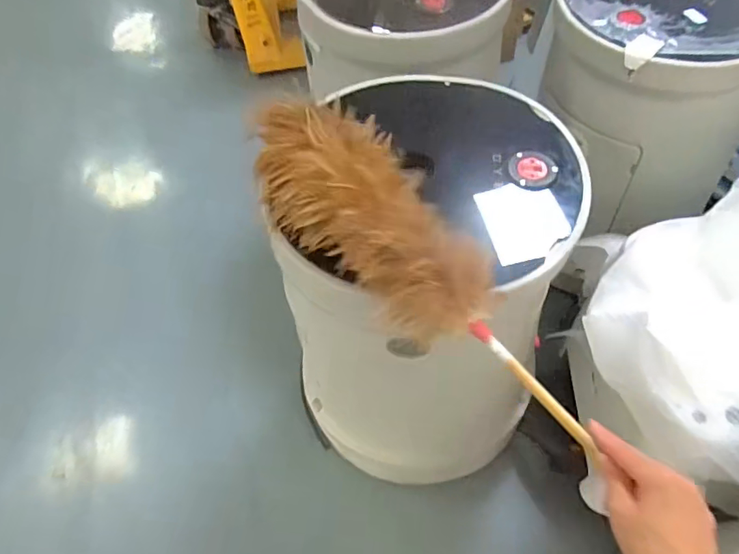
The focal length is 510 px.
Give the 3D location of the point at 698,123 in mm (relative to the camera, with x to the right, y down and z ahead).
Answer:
(700, -326, 1039)

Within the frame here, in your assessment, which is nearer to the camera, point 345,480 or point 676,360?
point 676,360

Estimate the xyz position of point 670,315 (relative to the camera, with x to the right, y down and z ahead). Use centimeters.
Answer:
(48.6, 6.2, 79.1)

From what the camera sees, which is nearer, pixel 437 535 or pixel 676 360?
pixel 676 360

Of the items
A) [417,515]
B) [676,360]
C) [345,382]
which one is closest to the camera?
[676,360]

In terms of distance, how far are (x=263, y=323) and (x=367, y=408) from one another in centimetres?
48.8

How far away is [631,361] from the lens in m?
0.79

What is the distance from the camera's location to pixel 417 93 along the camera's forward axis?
36.14 inches

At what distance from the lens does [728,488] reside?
0.88 metres

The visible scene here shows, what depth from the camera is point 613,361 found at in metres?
0.81

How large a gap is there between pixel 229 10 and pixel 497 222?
1567 millimetres

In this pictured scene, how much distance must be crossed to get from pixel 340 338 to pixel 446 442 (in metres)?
0.39

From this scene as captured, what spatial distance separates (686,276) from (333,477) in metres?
1.09

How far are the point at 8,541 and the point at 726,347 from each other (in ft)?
5.80

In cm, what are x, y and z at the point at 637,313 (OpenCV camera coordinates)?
(43.4, 5.9, 79.6)

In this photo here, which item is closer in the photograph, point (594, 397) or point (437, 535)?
point (594, 397)

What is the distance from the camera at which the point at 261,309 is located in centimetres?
156.4

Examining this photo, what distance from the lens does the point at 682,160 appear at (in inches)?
43.45

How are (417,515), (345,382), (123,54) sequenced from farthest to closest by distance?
(123,54)
(417,515)
(345,382)

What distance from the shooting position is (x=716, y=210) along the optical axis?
2.905ft

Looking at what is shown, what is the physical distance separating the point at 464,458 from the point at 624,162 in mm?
809

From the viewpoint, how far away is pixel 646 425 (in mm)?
804

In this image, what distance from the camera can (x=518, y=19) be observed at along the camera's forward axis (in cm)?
202.1
